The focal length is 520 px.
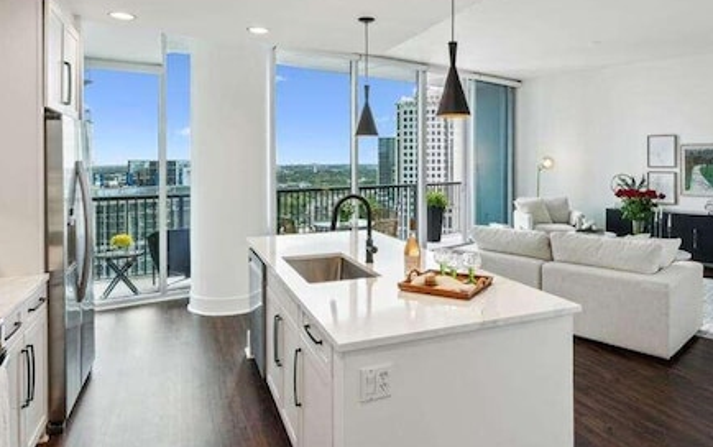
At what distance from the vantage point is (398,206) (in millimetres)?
7595

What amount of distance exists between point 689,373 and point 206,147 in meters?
4.42

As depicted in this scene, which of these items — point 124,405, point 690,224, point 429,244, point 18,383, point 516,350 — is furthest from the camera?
point 429,244

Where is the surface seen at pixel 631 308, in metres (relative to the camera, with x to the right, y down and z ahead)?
(2.02, 0.62, 3.67)

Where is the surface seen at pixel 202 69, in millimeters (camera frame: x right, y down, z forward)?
(-1444, -1470, 5033)

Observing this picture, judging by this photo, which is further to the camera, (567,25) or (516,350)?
(567,25)

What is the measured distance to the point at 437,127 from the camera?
26.1 feet

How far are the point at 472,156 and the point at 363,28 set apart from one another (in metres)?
4.81

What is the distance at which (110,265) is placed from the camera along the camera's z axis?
5.72 meters

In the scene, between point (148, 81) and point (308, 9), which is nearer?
point (308, 9)

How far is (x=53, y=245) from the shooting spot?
2974 millimetres

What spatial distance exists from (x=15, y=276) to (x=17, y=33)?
1.27m

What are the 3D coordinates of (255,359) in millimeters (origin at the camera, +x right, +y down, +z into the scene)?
(-713, 972, 3878)

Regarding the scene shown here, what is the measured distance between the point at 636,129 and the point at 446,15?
526 centimetres

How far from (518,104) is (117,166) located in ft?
22.1

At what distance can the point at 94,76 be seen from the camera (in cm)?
581

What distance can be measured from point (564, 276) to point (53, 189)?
354 centimetres

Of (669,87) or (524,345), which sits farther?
(669,87)

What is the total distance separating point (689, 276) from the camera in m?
3.77

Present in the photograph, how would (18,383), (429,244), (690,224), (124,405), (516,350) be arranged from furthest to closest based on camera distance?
(429,244)
(690,224)
(124,405)
(18,383)
(516,350)

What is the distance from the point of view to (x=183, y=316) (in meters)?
5.19

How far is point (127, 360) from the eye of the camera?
409cm

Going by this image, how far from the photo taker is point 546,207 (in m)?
7.78
